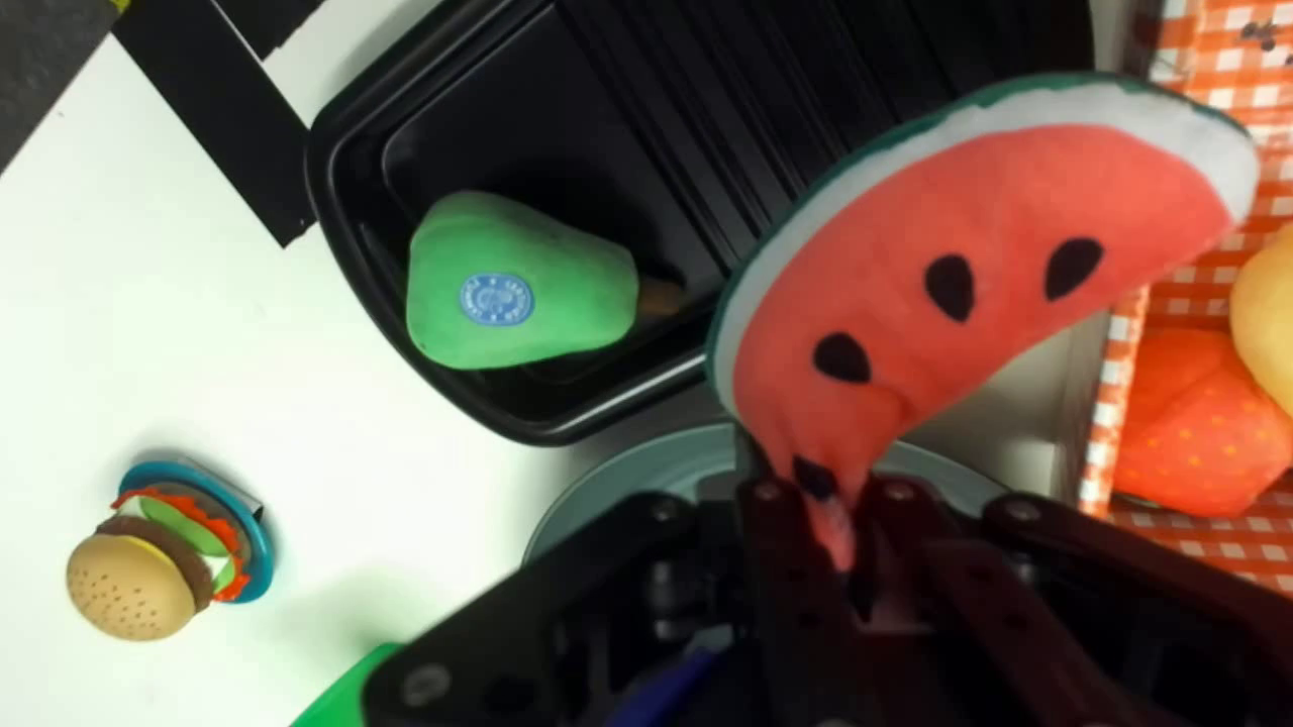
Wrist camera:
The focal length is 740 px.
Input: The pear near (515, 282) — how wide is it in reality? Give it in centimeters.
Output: about 4.8cm
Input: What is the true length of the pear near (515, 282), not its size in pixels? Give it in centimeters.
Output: about 9.1cm
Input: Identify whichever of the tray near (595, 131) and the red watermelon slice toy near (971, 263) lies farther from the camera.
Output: the tray
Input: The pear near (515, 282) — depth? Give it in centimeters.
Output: about 23.1cm
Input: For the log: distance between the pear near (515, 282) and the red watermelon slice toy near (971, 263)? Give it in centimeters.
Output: about 14.7cm
